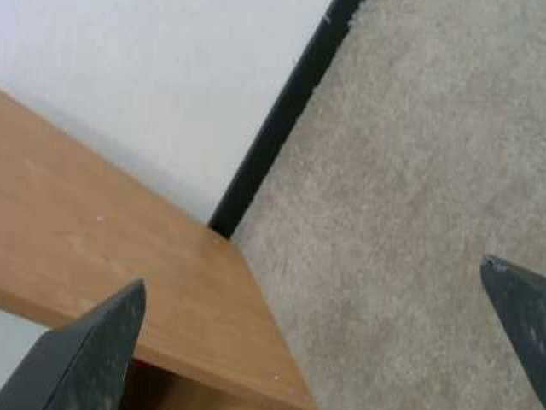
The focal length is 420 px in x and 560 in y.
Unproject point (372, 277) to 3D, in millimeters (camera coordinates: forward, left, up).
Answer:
(550, -133, -72)

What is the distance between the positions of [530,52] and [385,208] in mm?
224

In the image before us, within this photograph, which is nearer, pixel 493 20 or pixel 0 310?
pixel 0 310

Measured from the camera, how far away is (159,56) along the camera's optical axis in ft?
2.21

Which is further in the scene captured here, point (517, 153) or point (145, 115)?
point (145, 115)

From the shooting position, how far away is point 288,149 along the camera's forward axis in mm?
782

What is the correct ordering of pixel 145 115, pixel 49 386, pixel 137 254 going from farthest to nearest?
pixel 145 115
pixel 137 254
pixel 49 386

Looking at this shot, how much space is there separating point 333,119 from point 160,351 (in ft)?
1.46

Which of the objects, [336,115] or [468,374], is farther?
[336,115]

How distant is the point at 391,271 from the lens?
532 millimetres

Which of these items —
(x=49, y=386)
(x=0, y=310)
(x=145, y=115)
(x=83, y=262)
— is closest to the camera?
(x=49, y=386)

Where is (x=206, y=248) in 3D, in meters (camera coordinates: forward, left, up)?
(0.666, 0.105, -0.053)

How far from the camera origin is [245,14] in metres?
0.71

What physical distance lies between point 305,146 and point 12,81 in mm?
453

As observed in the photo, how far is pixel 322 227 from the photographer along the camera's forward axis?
646 mm

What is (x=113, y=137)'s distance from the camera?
68.2 centimetres

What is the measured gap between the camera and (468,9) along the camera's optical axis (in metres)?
0.60

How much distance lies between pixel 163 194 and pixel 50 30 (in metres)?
0.26

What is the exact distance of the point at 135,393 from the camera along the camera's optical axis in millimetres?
738

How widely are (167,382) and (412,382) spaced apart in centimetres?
40.6

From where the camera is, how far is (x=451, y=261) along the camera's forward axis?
47.8cm

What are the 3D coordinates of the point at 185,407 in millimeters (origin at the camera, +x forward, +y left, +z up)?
(631, 134, -234)
